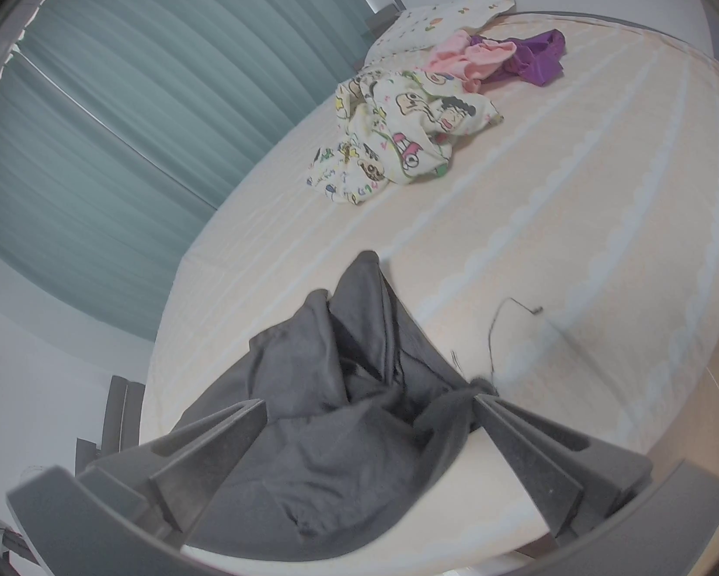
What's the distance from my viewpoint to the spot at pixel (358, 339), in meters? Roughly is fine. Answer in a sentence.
The camera sees the spot at pixel (358, 339) at a depth of 0.18 m.
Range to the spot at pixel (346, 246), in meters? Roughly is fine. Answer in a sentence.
The spot at pixel (346, 246) has a depth from the camera of 0.27 m.
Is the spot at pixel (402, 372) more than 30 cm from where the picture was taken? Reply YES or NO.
NO
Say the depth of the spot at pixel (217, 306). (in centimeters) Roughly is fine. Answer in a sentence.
Along the camera's viewing axis, the spot at pixel (217, 306) is 43 cm out.
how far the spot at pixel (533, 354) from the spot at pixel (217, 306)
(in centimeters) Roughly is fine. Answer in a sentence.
The 3D distance between the spot at pixel (533, 354) and the spot at pixel (217, 306) comes to 52 cm.
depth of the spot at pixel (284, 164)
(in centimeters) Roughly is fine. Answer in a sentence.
The distance from the camera to the spot at pixel (284, 164) is 65 cm.
